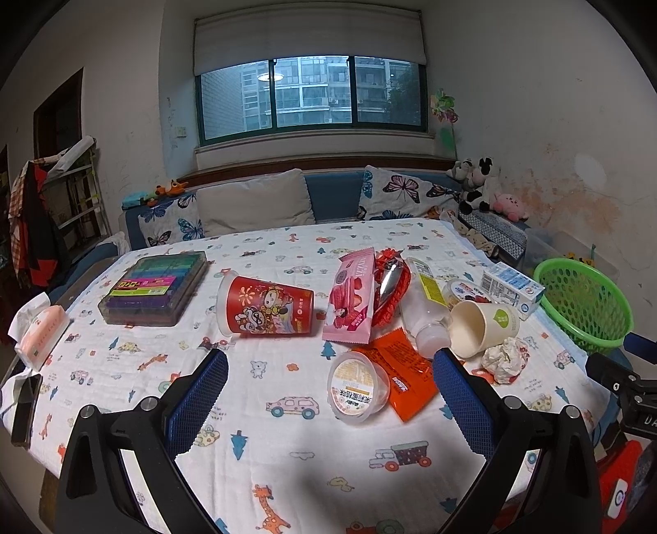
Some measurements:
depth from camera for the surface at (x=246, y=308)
Around 12 inches.
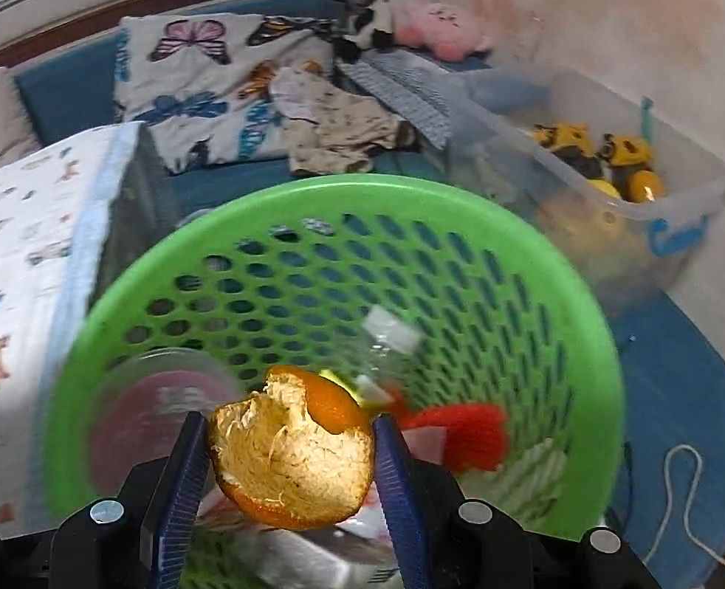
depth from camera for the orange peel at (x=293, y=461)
Around 4 inches.
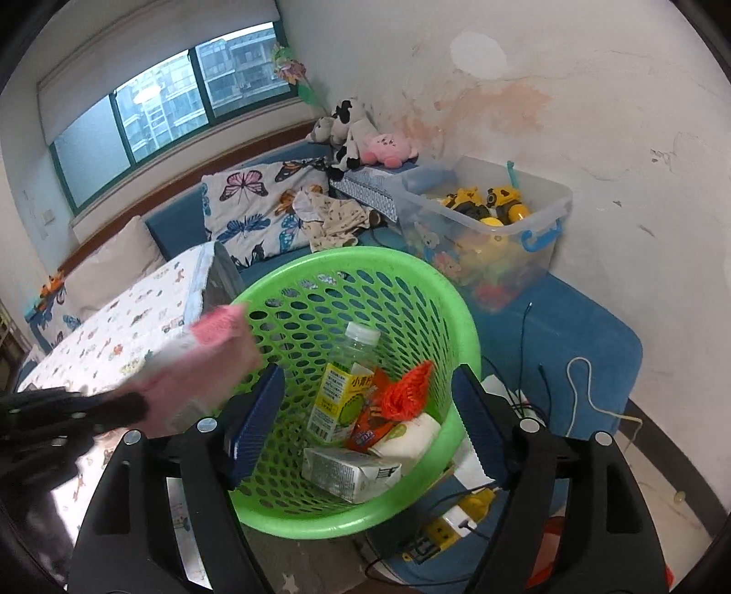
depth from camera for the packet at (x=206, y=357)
Around 6 inches.
